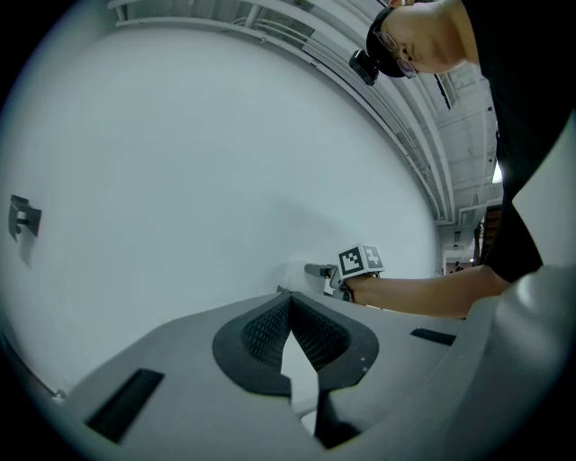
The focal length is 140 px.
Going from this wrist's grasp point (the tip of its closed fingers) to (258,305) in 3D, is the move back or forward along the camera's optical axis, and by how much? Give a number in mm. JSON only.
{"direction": "back", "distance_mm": 27}

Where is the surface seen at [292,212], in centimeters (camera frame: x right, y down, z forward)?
(1.3, -5.6, 47.4)

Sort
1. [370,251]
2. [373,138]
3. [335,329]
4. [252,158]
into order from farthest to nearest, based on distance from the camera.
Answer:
[373,138], [252,158], [370,251], [335,329]

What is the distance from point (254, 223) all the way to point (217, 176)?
0.602ft

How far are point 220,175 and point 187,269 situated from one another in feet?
0.931

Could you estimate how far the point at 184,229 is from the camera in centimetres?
30.6

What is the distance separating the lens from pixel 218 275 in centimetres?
33.4

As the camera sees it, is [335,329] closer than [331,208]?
Yes

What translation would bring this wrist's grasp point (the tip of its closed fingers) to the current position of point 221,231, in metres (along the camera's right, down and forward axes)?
(-0.195, -0.045, 0.244)

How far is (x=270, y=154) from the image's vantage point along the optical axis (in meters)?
0.460

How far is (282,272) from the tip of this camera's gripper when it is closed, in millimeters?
329

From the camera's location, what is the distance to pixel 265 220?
42.1 cm

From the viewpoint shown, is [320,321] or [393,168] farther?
[393,168]

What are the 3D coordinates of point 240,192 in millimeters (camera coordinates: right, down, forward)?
(-148, -112, 393)

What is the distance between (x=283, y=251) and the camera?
1.438 ft

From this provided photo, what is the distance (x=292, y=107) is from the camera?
55.6 cm

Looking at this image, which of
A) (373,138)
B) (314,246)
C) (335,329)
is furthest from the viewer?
(373,138)

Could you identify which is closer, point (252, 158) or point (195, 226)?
point (195, 226)

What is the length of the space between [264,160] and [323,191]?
10.84 inches

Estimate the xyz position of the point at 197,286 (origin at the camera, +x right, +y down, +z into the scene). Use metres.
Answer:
(-0.242, 0.153, 0.303)

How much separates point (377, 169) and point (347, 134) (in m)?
0.361

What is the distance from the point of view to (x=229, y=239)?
362mm

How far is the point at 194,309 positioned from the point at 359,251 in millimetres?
444

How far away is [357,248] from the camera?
29.4 centimetres

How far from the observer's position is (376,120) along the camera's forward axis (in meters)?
1.035

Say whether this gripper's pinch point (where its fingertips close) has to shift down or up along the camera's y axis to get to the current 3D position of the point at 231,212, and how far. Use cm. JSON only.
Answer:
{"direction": "up", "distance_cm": 10.0}

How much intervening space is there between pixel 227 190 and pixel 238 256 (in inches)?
7.71
